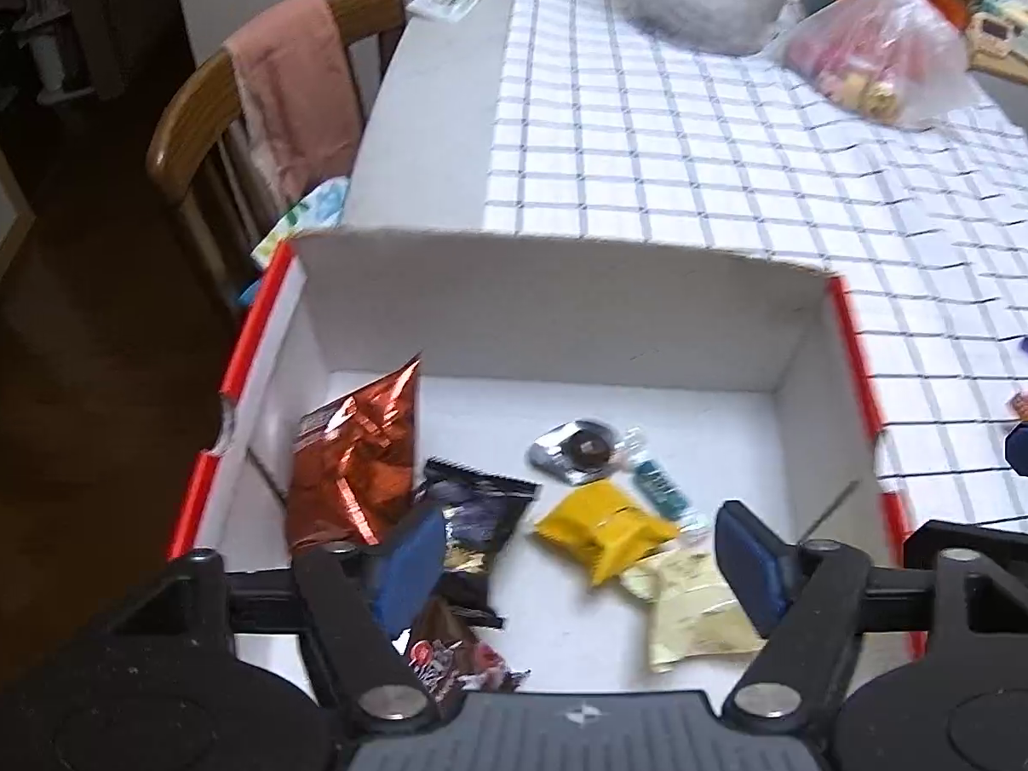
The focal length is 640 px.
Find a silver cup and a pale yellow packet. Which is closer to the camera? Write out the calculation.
Silver cup: pixel (577, 454), depth ≈ 33.4 cm
Pale yellow packet: pixel (694, 600), depth ≈ 25.4 cm
Depths: 25.4 < 33.4
Answer: pale yellow packet
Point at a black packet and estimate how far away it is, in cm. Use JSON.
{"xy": [473, 519], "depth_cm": 26.6}
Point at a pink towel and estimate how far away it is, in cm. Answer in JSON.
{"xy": [290, 83], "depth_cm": 64.2}
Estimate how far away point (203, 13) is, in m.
0.857
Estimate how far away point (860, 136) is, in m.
0.584
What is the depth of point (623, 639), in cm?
28.4
